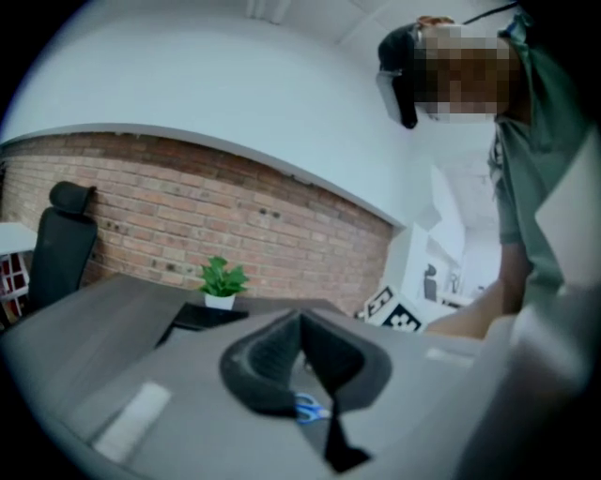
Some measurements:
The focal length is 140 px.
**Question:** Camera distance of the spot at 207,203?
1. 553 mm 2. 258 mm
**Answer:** 1

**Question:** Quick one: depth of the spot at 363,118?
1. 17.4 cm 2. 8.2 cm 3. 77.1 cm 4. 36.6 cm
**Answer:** 3

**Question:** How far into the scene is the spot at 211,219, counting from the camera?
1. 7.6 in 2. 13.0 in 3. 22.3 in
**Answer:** 3

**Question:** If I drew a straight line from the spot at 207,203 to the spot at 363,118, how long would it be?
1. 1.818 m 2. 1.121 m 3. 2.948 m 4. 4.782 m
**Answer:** 2

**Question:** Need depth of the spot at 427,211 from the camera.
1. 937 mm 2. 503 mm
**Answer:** 1

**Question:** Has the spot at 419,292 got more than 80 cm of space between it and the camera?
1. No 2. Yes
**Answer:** 2

